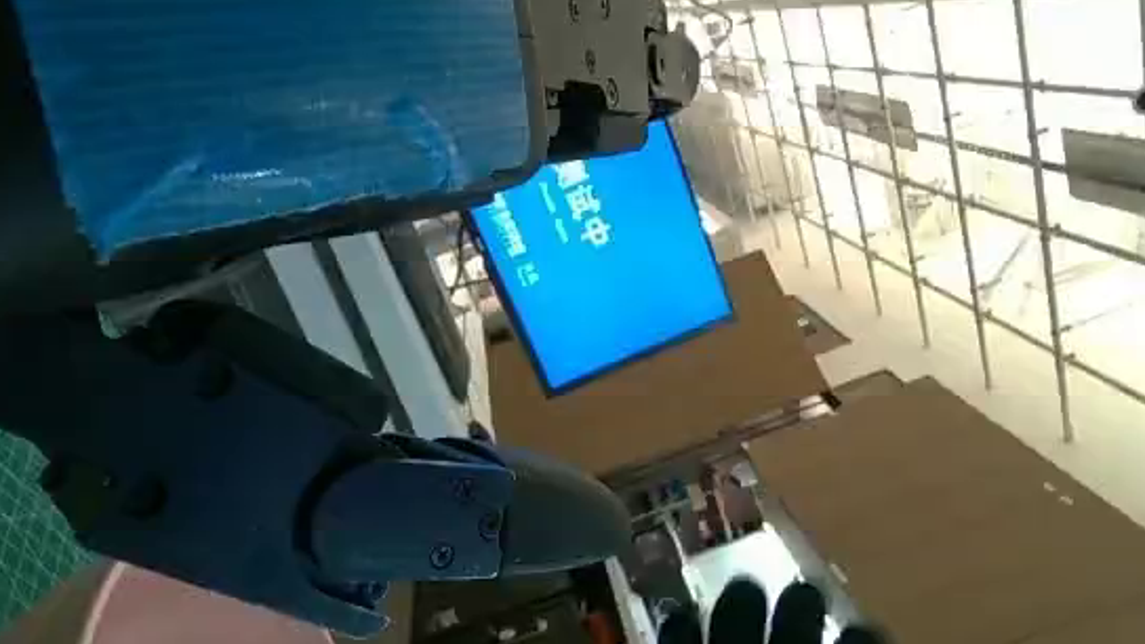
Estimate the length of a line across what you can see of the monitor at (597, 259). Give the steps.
Real span ≈ 33.4 cm
Edges: (503, 300), (699, 216)
Apparent span = √((699 − 503)² + (300 − 216)²) = 213 px
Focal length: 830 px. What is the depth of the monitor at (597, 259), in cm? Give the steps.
Depth = focal length × real span / apparent span = 830 × 33.4 / 213 = 130.2 cm
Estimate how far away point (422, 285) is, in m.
1.18
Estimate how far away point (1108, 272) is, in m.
3.03
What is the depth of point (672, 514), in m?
3.43
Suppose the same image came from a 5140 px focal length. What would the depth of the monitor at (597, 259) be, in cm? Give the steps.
Depth = focal length × real span / apparent span = 5140 × 33.4 / 213 = 806.0 cm
